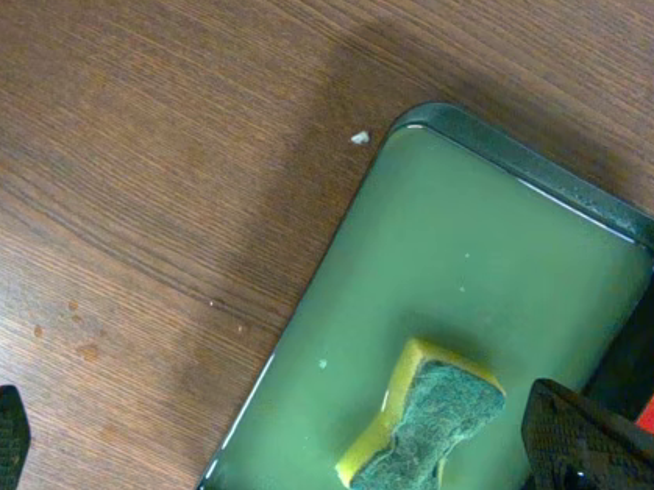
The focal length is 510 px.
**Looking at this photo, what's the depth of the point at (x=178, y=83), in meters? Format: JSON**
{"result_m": 0.267}

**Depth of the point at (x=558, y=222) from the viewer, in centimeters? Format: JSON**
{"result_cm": 29.5}

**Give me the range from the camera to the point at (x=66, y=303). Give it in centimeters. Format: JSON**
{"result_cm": 27.8}

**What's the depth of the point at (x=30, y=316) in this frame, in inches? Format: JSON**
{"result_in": 10.9}

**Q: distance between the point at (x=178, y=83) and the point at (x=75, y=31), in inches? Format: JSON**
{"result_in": 2.4}

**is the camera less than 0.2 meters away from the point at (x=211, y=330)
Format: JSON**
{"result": false}

